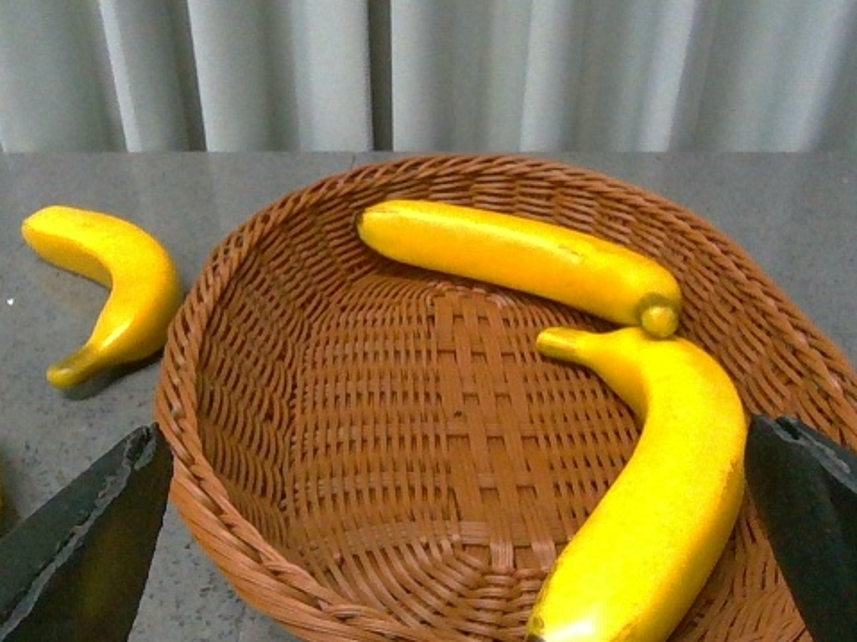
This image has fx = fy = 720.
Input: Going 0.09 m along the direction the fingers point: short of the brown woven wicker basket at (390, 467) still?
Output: yes
